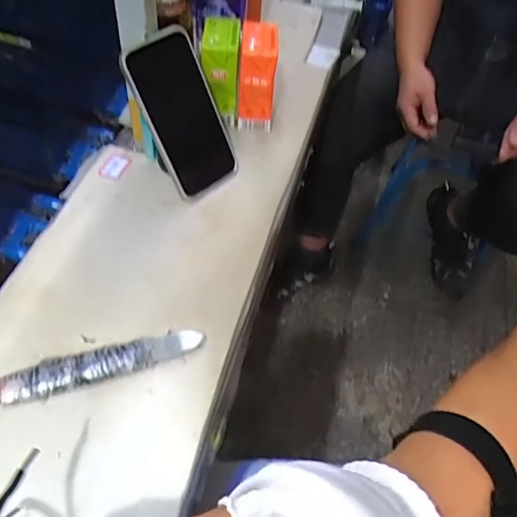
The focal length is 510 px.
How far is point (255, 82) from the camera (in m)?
0.589
